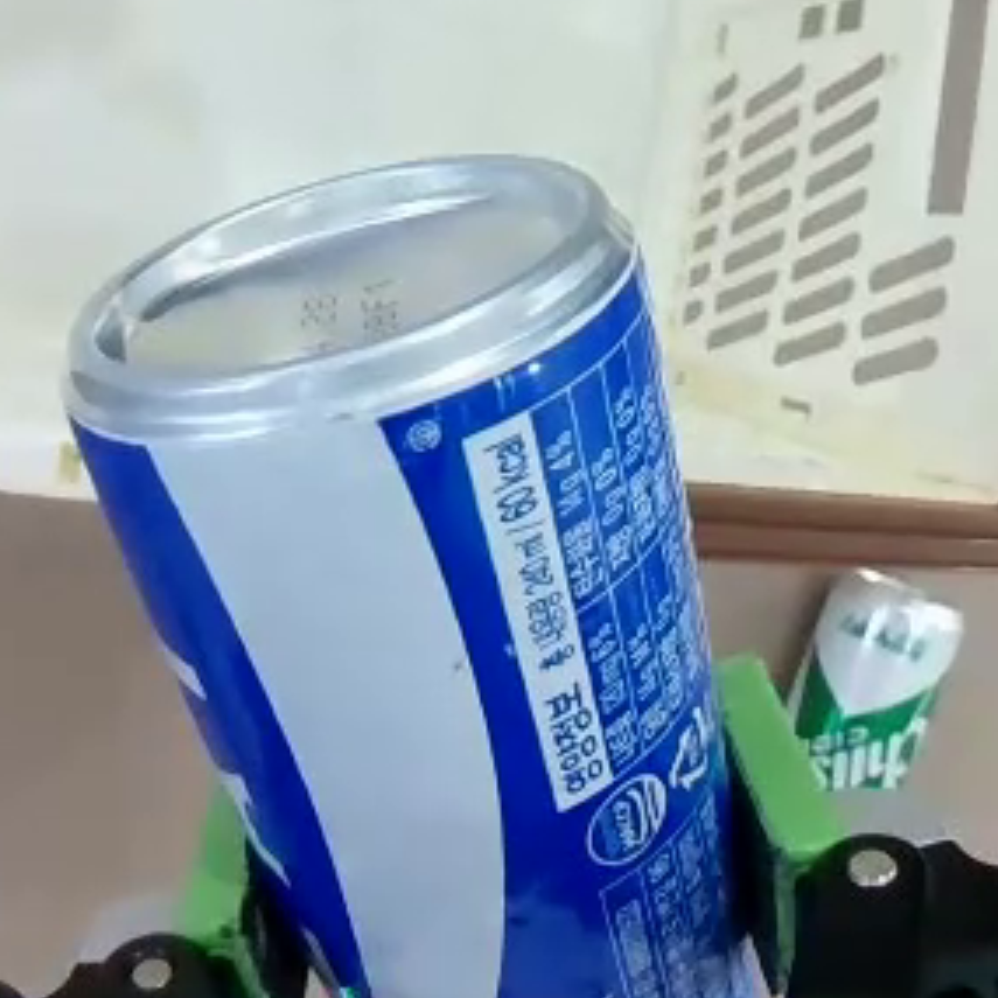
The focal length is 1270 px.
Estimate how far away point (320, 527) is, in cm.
9.1
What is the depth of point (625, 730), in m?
0.102
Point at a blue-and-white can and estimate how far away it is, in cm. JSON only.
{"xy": [428, 635], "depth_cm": 9.5}
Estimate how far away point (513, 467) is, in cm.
9.1
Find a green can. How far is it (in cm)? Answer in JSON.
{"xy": [870, 684], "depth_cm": 45.0}
